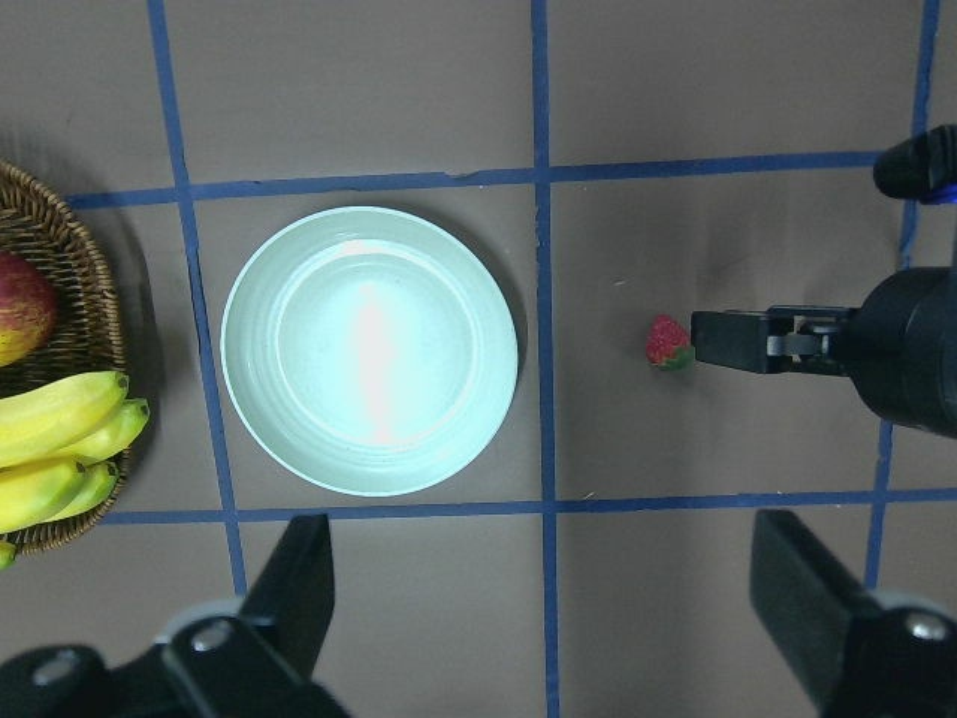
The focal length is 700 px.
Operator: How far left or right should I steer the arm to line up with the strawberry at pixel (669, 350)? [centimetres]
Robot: About 9.8 centimetres right, I think.
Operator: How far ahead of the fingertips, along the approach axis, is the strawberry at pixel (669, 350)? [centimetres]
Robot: 30.2 centimetres from the fingertips.
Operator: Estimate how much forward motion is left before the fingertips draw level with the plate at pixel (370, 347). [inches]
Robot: 12.6 inches or so.
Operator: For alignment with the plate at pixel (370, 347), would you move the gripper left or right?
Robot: Left, I think.
